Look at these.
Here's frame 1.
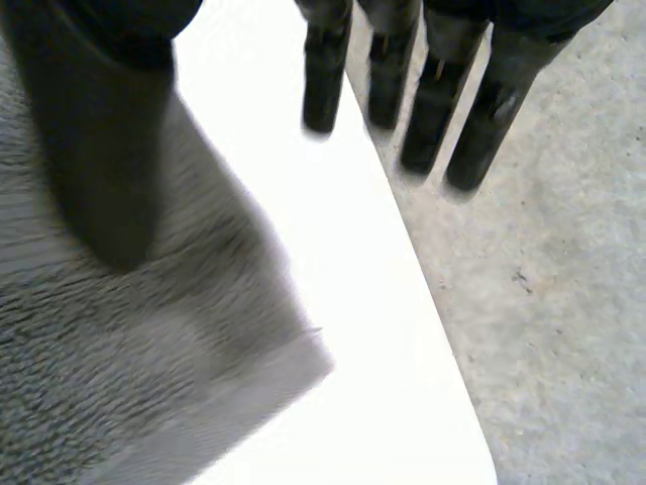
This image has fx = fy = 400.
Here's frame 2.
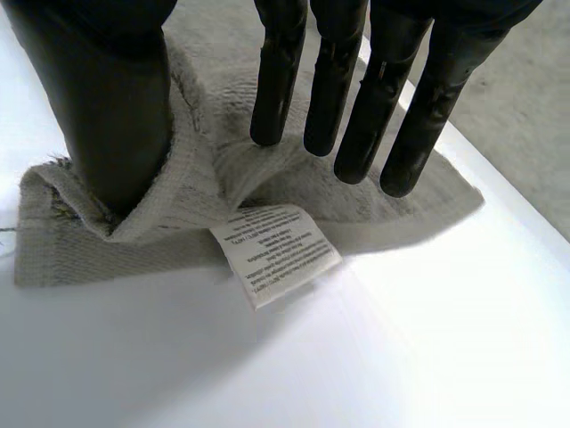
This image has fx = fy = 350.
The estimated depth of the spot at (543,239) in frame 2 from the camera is 52.3 centimeters.
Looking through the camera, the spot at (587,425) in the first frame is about 44.0 centimeters away.
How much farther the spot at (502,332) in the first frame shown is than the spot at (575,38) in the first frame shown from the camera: 6.4 centimeters.
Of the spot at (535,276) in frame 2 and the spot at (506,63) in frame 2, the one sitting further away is the spot at (506,63) in frame 2.
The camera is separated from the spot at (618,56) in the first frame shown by 39.4 centimeters.
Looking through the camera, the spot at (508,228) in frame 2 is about 49.4 centimeters away.
